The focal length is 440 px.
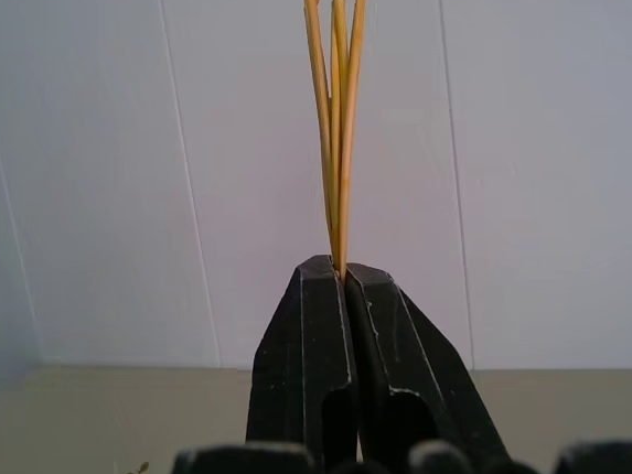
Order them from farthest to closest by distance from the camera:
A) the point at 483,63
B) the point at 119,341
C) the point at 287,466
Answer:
1. the point at 119,341
2. the point at 483,63
3. the point at 287,466

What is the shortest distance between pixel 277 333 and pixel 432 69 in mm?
552

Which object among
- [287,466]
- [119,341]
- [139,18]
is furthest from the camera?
[119,341]

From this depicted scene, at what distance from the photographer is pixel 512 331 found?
1.916ft

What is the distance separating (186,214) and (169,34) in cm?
27.2

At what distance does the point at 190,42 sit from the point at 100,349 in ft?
1.845

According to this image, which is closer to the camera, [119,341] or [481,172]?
[481,172]

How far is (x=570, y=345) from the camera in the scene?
56.9cm

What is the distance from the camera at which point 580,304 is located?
55.9 centimetres

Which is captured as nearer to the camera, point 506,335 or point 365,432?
point 365,432

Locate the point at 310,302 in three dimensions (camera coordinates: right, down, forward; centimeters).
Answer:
(-0.1, 1.1, 7.3)

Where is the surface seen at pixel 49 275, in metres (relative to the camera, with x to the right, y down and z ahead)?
(-0.500, 0.071, 0.796)

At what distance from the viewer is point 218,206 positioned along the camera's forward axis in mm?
673

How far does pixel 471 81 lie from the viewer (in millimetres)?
542

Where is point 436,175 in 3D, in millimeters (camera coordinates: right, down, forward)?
(158, -81, 576)

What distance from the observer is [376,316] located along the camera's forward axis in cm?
7.0

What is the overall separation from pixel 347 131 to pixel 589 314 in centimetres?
59.4

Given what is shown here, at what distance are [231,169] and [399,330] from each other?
613 mm

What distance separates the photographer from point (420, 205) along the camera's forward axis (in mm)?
587

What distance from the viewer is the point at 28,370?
83.9 cm

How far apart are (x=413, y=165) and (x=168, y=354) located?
20.18 inches

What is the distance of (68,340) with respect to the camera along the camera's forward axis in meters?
0.807

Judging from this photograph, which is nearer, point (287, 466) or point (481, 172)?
point (287, 466)
